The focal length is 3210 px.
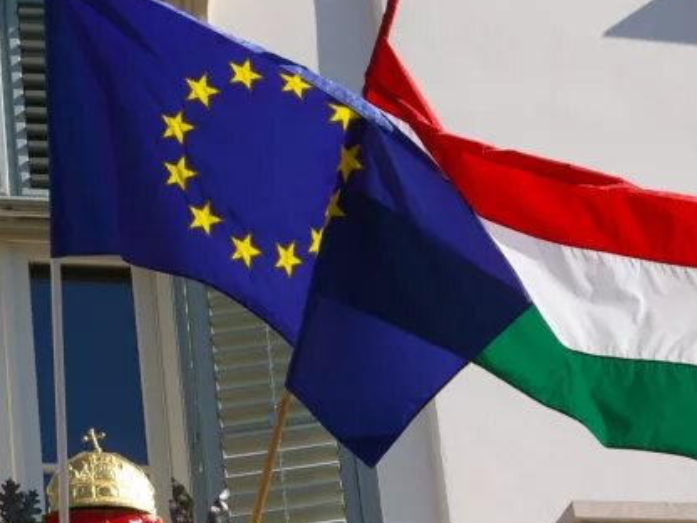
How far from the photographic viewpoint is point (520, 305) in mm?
11070

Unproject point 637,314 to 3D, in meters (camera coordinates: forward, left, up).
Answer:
(11.36, -1.02, -0.19)

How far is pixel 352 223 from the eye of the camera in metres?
11.0

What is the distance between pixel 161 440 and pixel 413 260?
226 cm

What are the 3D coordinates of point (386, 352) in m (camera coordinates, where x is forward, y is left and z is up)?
(10.84, -0.13, -0.31)

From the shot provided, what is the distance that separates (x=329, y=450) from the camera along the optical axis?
502 inches

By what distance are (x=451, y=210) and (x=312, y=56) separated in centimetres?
265

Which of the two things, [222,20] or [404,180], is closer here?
[404,180]

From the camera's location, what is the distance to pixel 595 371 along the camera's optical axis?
36.7ft

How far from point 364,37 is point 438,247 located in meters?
2.84

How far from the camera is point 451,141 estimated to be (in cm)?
1134

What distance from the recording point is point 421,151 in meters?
11.2

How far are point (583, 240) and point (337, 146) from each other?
972 mm

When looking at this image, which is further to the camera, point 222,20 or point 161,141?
point 222,20

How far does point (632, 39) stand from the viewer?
14.0m

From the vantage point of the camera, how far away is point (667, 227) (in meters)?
11.5

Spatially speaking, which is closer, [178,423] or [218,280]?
[218,280]

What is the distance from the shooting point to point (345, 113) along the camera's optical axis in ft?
36.6

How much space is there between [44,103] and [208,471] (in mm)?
1827

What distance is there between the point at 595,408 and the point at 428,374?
0.67 m

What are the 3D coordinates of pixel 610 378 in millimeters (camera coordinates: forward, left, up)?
(11194, -915, -406)
